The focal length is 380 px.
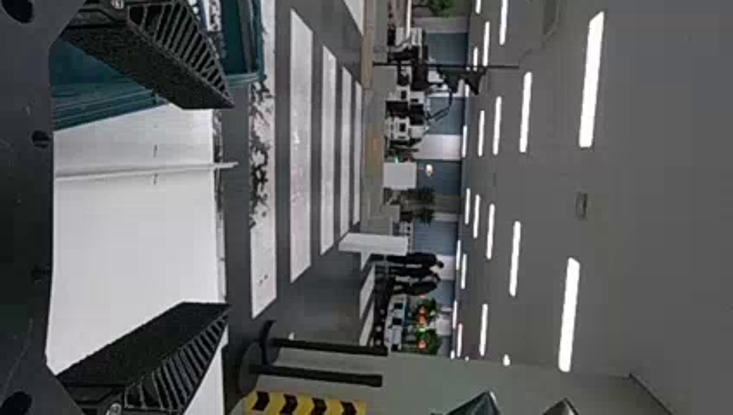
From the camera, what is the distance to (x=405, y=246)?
515.4 centimetres

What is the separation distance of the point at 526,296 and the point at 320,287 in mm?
3190

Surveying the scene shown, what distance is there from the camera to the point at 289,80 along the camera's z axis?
299.3 centimetres

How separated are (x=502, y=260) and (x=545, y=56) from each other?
3713 mm

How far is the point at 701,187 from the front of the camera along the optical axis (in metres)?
2.18

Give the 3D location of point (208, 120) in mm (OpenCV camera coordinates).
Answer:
(-264, -143, 622)

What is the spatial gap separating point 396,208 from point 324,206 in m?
4.68

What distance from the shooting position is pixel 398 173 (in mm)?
8731

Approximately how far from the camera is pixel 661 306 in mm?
2484

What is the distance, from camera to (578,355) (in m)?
3.65

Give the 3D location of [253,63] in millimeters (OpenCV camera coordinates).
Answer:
(-130, -163, 427)

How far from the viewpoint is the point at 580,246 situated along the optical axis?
3.80m

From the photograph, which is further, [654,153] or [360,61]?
[360,61]

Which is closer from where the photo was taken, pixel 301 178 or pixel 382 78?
pixel 301 178

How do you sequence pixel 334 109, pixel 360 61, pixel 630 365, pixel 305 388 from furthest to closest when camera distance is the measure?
pixel 360 61 > pixel 334 109 > pixel 630 365 > pixel 305 388

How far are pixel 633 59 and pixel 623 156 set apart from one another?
30.34 inches

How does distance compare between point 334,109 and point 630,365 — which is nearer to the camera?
point 630,365

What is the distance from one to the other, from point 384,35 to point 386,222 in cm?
371.0

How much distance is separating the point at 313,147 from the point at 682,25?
2.94 m

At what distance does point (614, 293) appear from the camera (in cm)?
307.7

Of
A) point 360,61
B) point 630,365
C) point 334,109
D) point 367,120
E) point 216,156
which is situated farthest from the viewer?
point 367,120

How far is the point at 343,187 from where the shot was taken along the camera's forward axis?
5.15 m

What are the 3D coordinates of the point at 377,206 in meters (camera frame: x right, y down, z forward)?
(0.227, 0.017, 7.750)
